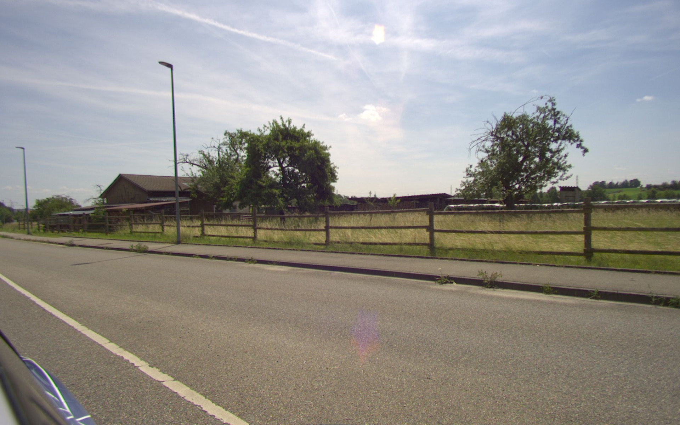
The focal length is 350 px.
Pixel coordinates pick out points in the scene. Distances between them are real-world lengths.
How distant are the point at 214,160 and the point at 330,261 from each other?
2836 cm

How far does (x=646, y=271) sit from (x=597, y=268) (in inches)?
30.4

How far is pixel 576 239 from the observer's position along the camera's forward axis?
10.4m

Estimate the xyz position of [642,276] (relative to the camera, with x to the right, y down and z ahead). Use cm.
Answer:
(578, 119, 663)

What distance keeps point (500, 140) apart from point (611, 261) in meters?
17.6

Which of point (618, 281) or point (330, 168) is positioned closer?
point (618, 281)

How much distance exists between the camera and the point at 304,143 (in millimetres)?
25346

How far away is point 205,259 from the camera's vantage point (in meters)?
12.2

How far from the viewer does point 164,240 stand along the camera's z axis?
17493 millimetres

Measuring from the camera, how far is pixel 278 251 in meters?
12.3

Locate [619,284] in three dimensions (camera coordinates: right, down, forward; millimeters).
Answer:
(5013, 1246, 6208)

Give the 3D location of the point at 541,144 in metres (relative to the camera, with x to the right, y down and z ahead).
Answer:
(12.63, -3.98, 21.60)

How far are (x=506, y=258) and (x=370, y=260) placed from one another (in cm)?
344

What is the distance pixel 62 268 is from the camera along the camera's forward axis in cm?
1085

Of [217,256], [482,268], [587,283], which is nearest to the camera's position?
[587,283]

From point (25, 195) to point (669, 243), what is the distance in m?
45.3

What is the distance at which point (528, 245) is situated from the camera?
29.9 ft

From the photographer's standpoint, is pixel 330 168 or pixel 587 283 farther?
pixel 330 168

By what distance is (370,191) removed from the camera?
71.6 ft

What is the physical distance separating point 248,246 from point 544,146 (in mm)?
18887

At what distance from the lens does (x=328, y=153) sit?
89.2 ft

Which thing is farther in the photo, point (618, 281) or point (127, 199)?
point (127, 199)

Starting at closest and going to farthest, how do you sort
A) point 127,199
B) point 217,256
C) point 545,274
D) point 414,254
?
point 545,274
point 414,254
point 217,256
point 127,199
